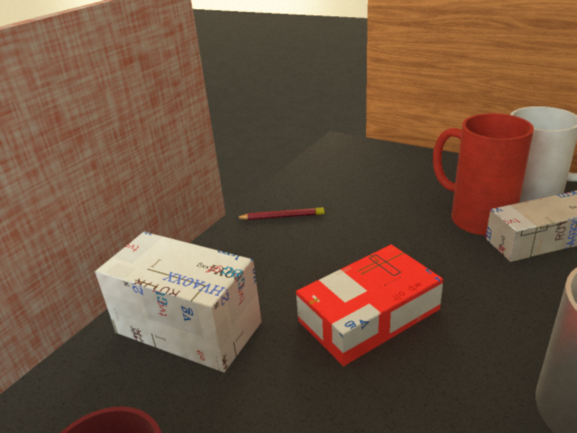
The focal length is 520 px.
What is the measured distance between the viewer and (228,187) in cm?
234.1

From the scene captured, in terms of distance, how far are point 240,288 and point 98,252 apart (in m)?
0.480

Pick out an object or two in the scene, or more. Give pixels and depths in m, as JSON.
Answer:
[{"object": "box", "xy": [368, 302], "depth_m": 0.439}, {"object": "mug", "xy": [485, 167], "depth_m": 0.531}, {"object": "pencil", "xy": [283, 214], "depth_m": 0.627}]

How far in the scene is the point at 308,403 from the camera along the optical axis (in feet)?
1.319

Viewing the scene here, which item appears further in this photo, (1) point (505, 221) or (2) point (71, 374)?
(1) point (505, 221)

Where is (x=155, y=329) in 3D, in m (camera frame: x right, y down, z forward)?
(-0.115, 0.098, 0.448)

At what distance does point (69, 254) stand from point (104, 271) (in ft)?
1.264

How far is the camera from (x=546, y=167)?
1.915 feet

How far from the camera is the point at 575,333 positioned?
1.061 ft

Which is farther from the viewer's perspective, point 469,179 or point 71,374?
point 469,179

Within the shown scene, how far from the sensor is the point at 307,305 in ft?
1.470

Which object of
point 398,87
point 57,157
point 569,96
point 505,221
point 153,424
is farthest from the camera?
point 398,87

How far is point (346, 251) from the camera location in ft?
1.853

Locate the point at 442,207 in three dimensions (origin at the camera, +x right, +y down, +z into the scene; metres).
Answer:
(0.186, -0.011, 0.626)

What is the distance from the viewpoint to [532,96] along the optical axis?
81.4 cm

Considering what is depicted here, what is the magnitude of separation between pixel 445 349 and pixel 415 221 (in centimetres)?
19.8

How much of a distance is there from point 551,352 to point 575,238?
22.4 centimetres

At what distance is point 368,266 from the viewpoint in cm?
48.0
